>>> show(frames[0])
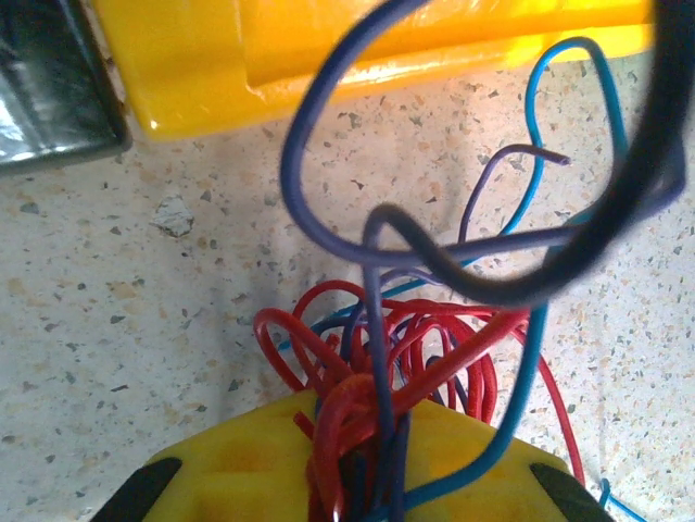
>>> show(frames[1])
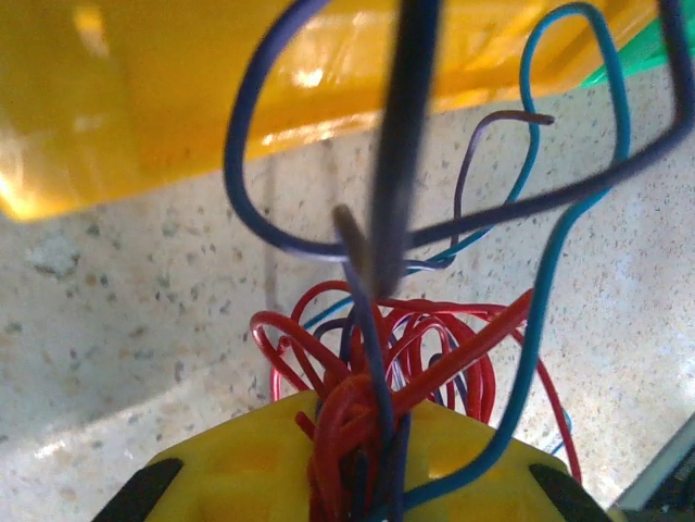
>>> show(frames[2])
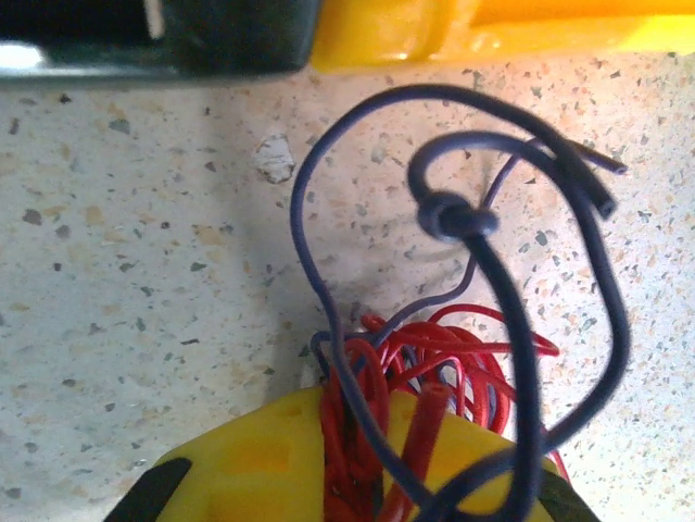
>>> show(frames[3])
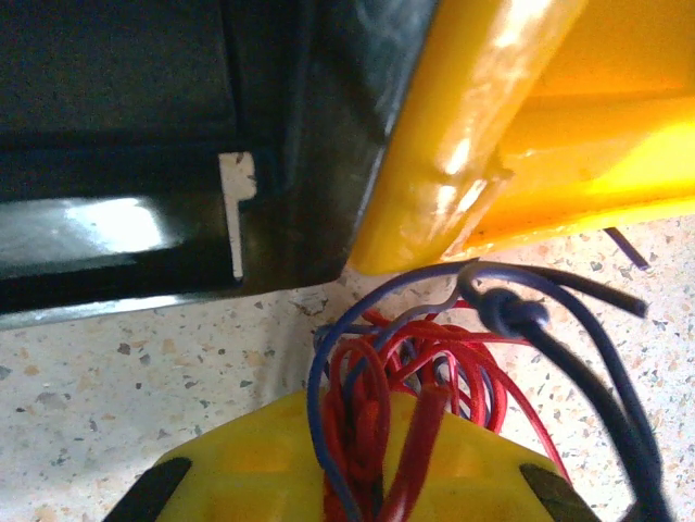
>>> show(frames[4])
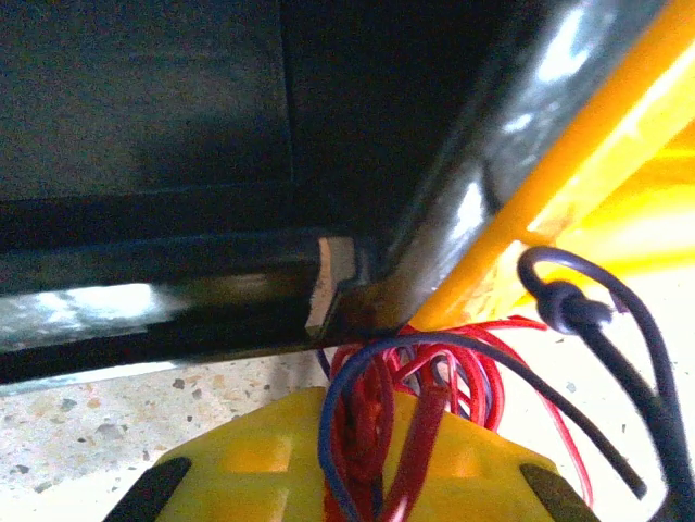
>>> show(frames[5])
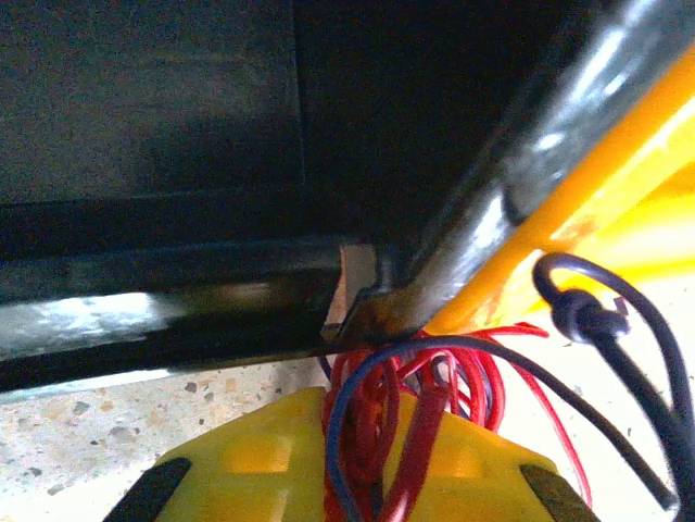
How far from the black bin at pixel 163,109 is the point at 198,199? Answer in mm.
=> 19
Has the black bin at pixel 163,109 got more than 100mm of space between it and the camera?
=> no
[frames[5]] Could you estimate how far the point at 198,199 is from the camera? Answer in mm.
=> 83
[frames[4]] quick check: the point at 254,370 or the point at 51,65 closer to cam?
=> point at 51,65
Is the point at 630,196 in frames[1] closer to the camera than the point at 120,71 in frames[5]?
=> no
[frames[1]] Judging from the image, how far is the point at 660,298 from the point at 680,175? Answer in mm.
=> 76
